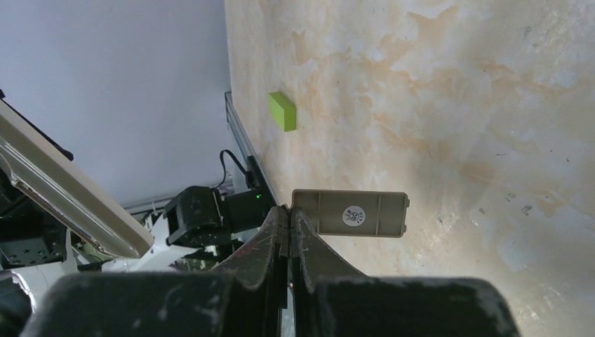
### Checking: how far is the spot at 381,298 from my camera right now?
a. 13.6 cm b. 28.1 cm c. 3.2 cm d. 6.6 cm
c.

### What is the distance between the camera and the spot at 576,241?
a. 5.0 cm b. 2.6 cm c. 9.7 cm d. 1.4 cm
c.

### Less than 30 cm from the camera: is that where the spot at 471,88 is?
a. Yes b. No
a.

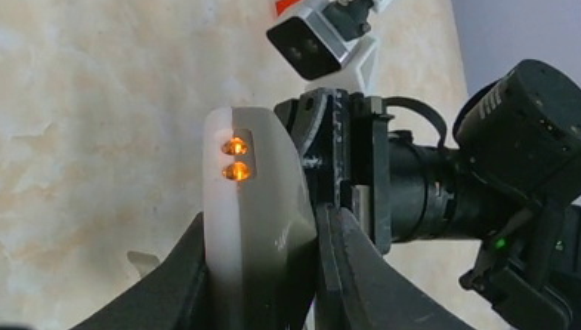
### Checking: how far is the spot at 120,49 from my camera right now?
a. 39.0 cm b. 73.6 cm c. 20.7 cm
a.

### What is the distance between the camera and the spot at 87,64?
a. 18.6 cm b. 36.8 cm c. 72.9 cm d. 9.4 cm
b.

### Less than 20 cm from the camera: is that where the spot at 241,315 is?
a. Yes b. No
a.

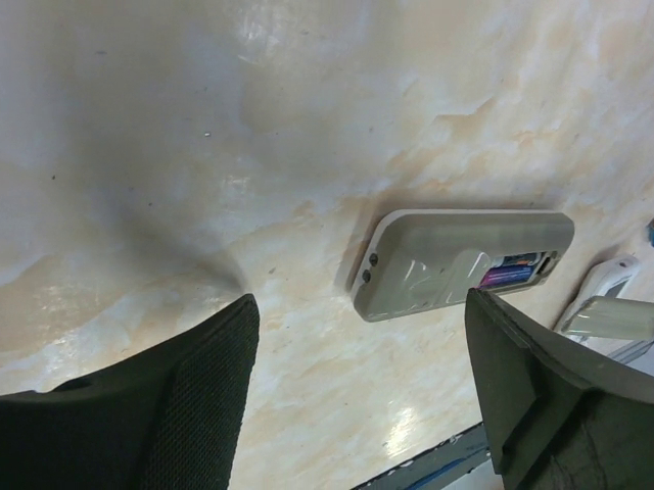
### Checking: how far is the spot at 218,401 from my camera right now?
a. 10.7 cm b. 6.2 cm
a.

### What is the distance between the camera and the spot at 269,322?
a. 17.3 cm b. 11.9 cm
a.

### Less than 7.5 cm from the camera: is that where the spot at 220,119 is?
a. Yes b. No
b.

